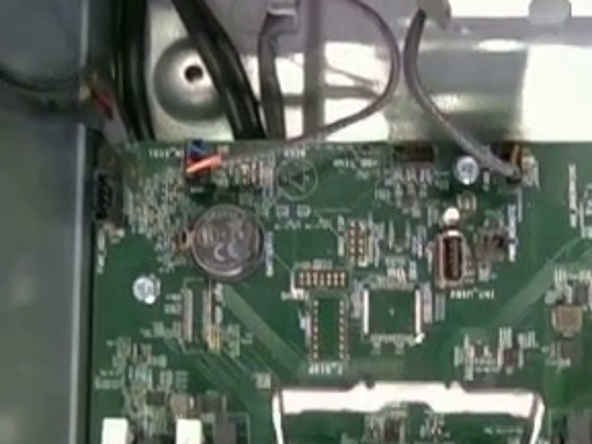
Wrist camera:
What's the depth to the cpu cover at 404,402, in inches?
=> 9.1 inches
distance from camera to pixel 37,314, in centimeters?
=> 21.3 centimeters
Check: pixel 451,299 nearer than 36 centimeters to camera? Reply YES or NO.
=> YES
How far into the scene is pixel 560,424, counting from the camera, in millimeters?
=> 227 millimeters
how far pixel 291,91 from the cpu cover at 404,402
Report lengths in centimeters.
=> 10.3 centimeters
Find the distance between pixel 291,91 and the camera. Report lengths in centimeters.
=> 26.0 centimeters
